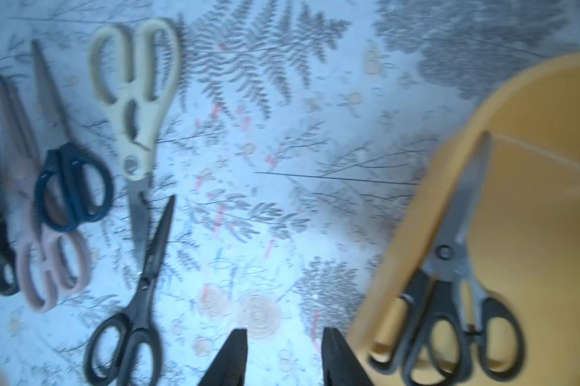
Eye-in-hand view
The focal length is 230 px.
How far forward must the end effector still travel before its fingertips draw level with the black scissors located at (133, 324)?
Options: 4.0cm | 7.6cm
7.6cm
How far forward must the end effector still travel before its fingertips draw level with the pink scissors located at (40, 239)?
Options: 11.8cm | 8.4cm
11.8cm
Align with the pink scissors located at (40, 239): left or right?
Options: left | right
left
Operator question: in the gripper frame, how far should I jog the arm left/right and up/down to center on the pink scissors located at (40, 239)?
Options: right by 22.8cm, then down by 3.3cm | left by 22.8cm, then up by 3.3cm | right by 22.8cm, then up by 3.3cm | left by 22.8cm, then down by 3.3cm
left by 22.8cm, then down by 3.3cm
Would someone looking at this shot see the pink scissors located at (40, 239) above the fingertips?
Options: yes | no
yes
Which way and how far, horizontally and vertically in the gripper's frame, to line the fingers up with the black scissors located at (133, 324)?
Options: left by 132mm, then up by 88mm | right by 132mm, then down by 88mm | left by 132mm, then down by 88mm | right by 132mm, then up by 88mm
left by 132mm, then down by 88mm
